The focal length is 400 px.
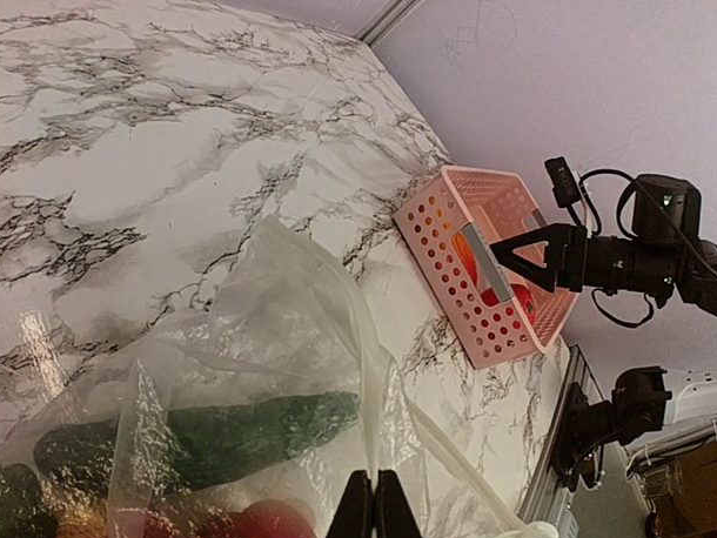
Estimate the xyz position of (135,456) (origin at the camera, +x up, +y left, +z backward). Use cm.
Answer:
(-10.2, 12.4, -17.9)

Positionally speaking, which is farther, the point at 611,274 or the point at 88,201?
the point at 611,274

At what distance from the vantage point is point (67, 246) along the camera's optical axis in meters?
0.19

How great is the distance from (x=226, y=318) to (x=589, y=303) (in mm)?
640

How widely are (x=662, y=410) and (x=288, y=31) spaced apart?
0.72m

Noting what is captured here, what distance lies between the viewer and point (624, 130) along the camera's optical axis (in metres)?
0.52

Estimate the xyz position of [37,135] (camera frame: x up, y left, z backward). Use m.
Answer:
(0.092, 0.219, -0.199)

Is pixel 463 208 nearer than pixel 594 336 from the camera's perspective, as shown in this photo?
Yes

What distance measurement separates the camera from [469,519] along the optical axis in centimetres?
28.4

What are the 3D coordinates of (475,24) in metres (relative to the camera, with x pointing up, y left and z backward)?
(0.445, -0.207, -0.603)

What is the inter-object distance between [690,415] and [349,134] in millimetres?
564

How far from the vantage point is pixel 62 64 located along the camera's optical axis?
233 millimetres

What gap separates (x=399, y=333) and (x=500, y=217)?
1.155 feet

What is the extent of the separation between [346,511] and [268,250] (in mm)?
237

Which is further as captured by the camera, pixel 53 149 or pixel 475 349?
pixel 475 349

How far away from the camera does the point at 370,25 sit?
0.68m

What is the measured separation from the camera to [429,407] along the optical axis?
1.068 ft

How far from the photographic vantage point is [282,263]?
294 mm

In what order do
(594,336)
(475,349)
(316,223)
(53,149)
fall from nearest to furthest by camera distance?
1. (53,149)
2. (316,223)
3. (475,349)
4. (594,336)

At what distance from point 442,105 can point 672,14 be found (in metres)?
0.46

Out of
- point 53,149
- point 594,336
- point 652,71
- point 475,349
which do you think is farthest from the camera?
point 594,336

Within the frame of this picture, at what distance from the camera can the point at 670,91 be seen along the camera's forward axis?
455mm

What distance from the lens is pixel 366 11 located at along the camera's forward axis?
633mm
